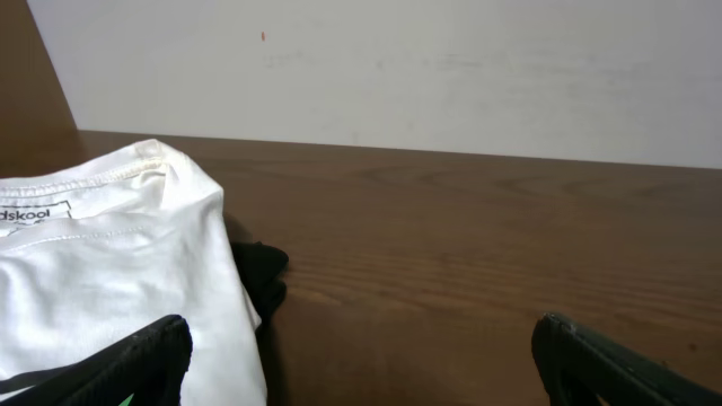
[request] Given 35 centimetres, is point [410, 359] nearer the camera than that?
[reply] yep
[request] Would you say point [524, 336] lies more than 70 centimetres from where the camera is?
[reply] nope
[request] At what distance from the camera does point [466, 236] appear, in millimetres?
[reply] 412 millimetres
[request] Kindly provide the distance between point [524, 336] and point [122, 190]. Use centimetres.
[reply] 33.2 centimetres
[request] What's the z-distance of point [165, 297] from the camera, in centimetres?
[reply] 20.1 centimetres
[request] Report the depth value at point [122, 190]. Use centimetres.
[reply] 27.1 centimetres
